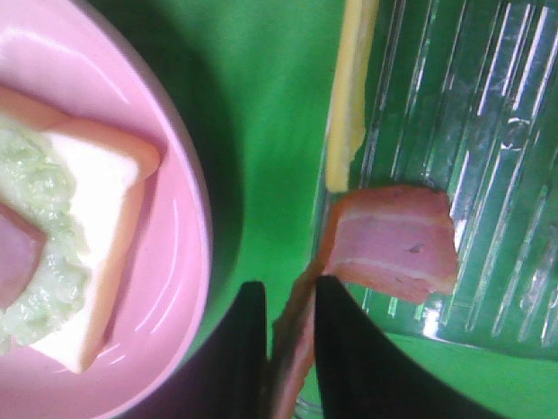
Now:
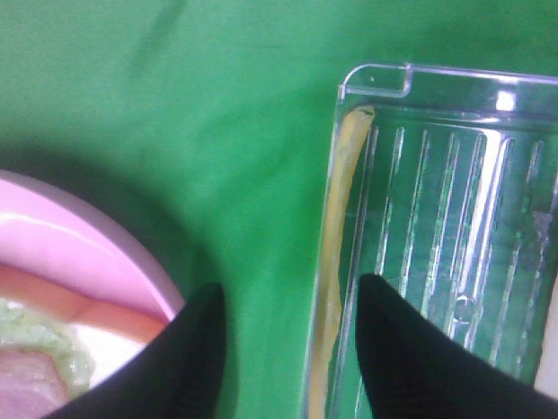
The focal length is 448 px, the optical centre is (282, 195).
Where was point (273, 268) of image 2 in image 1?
[285, 81]
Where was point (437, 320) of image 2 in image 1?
[481, 147]
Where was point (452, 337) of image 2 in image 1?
[497, 169]
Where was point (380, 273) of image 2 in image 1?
[417, 88]
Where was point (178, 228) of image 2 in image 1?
[169, 28]
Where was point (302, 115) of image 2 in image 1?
out of view
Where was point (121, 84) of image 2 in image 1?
out of view
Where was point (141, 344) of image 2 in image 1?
[129, 160]
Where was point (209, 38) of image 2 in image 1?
out of view
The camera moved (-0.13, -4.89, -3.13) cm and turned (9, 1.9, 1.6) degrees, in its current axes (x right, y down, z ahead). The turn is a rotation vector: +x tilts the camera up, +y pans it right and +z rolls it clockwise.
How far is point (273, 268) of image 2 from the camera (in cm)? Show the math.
Match in image 1: (285, 81)
Lens distortion: small
Without the rotation = (285, 81) rotated by (-9, -1.9, -1.6) degrees = (268, 154)
Disparity in y = 154 - 268 = -114 px
Pixels from centre = 154 - 195 = -41 px
Depth = (focal length × move down - pixels from centre × move ahead) / disparity = (448 × (-4.89) - (-41) × (-3.13)) / (-114) = (-2190.72 - 128.33) / (-114) = -2319.05 / (-114) = 20.3 cm
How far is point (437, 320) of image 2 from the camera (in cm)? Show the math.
Match in image 1: (481, 147)
Lens distortion: small
Without the rotation = (481, 147) rotated by (-9, -1.9, -1.6) degrees = (462, 213)
Disparity in y = 213 - 320 = -107 px
Pixels from centre = 213 - 195 = 18 px
Depth = (focal length × move down - pixels from centre × move ahead) / disparity = (448 × (-4.89) - 18 × (-3.13)) / (-107) = (-2190.72 - (-56.34)) / (-107) = -2134.38 / (-107) = 19.9 cm
